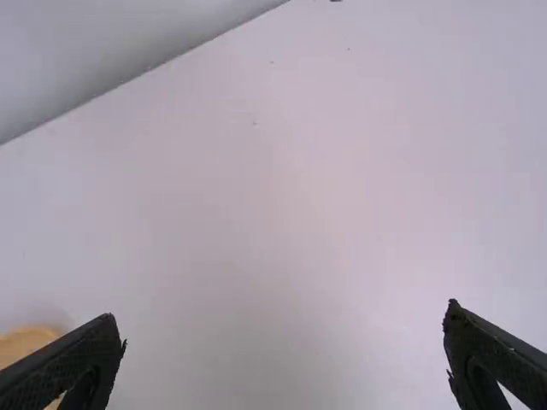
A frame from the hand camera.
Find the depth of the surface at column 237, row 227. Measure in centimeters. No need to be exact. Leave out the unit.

26

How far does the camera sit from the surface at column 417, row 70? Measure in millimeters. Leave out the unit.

294

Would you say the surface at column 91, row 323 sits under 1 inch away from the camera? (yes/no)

No.

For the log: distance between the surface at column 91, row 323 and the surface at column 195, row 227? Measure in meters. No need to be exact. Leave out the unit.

0.18

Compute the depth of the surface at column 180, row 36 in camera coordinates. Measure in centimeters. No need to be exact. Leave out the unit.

34

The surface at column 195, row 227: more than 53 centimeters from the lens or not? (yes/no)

No.

